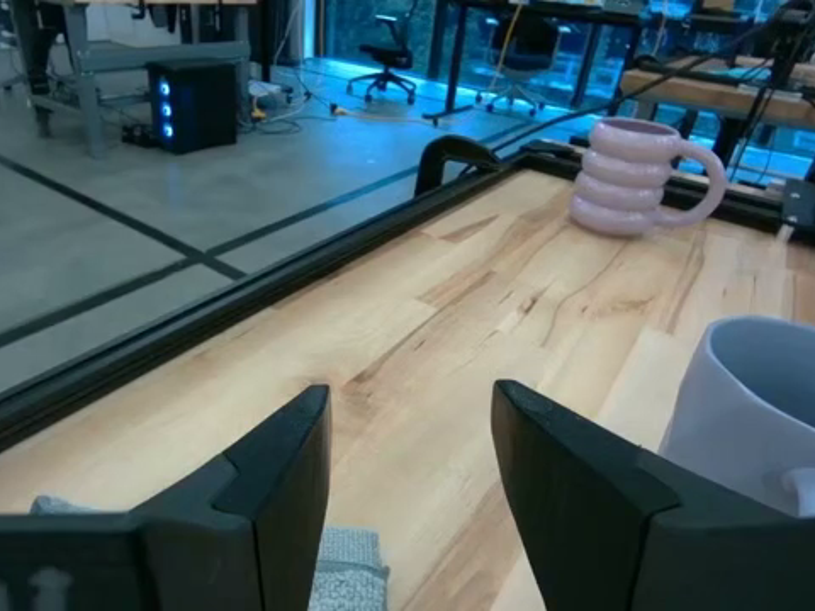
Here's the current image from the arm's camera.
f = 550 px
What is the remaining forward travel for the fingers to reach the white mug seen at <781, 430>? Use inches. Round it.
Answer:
3 inches
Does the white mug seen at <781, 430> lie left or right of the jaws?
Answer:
right
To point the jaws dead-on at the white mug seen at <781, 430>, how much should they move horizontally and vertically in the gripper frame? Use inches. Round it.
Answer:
right 5 inches, down 2 inches
